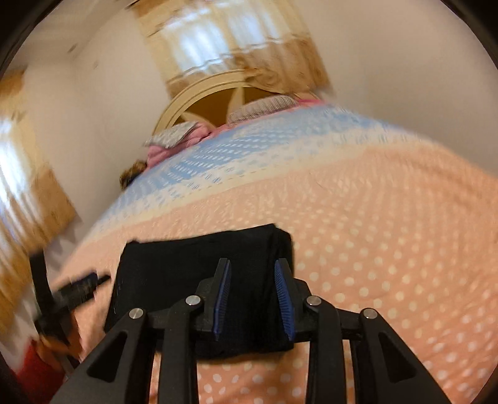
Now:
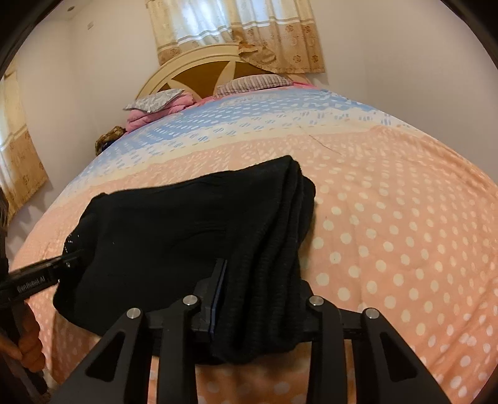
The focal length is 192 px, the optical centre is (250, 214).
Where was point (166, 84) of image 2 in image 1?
[180, 116]
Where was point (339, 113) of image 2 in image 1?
[338, 138]
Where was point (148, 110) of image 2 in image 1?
[166, 146]
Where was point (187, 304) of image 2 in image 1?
on the gripper
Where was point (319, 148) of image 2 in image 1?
[310, 187]
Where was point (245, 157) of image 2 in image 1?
[247, 203]
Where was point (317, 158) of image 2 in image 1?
[305, 201]
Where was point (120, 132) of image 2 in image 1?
[142, 167]
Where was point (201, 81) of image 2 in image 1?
[213, 110]
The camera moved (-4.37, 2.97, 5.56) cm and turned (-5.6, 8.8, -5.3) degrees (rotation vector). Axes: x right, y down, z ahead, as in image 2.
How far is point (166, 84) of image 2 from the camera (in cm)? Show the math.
Match in image 1: (180, 116)
Lens distortion: too large to triangulate
Estimated depth ~ 138.7 cm
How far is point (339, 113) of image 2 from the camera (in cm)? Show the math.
Match in image 1: (338, 138)
Lens distortion: too large to triangulate
Estimated depth ~ 40.6 cm
